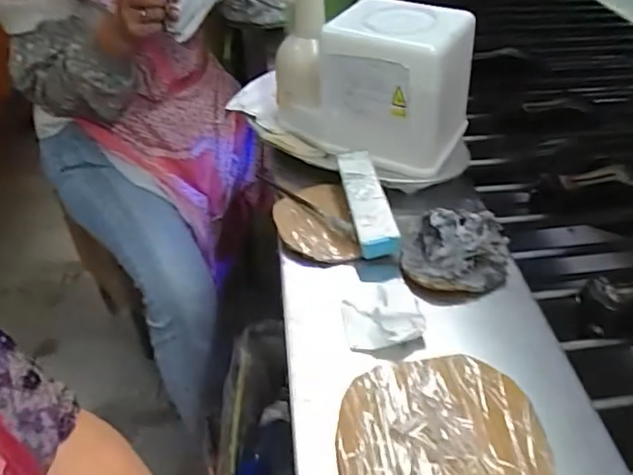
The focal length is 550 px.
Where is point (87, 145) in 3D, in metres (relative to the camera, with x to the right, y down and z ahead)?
(-0.411, -0.168, 1.021)

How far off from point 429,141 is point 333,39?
0.519 ft

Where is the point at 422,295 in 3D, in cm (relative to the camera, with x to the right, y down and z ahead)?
(10.5, 5.7, 53.2)

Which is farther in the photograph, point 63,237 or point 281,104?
point 63,237

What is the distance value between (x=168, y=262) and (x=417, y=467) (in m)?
0.664

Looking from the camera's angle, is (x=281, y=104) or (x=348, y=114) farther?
(x=281, y=104)

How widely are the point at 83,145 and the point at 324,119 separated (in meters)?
0.546

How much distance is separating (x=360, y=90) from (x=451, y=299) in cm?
26.1

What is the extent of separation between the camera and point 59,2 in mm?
915

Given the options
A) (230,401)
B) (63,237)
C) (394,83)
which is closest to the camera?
(394,83)

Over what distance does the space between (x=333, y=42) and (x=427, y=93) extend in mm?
120

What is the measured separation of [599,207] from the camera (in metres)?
0.657

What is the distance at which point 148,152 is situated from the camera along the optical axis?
105.8cm

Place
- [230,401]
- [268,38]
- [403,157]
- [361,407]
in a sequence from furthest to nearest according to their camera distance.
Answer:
[268,38]
[230,401]
[403,157]
[361,407]

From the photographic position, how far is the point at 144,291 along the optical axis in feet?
3.105

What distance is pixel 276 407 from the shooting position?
0.886 meters

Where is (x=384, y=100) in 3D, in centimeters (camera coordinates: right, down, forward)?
(7.9, -15.6, 61.2)

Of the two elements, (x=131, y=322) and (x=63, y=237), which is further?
(x=63, y=237)

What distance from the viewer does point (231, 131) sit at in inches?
42.94

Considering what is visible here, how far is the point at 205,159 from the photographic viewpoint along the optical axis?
1079mm

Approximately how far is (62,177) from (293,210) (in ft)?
2.042

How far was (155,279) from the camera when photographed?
94.1cm

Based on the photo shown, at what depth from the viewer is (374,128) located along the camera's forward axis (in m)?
0.648
